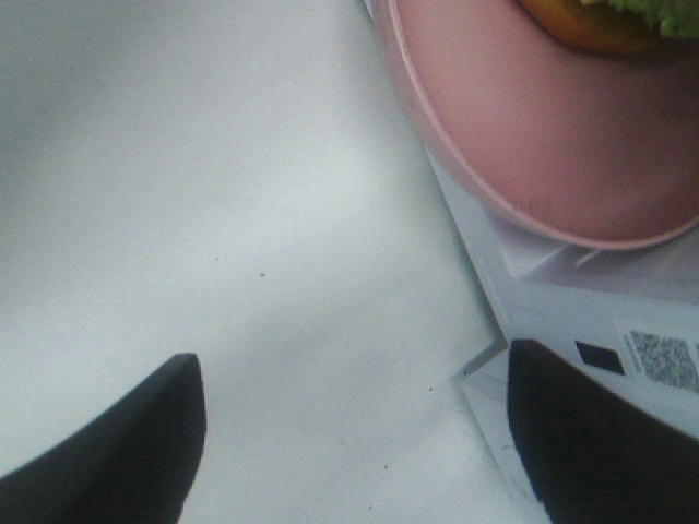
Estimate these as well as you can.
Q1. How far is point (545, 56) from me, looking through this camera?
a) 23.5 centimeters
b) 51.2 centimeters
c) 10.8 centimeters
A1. a

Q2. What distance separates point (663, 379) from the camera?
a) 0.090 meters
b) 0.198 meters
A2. b

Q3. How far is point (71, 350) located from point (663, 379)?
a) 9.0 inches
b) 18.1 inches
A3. a

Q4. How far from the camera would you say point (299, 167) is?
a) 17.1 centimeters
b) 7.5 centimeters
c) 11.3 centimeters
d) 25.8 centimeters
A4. d

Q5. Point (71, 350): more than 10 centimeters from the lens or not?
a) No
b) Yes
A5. b

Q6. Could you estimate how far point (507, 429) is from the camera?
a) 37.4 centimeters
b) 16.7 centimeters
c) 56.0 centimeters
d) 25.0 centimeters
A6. d

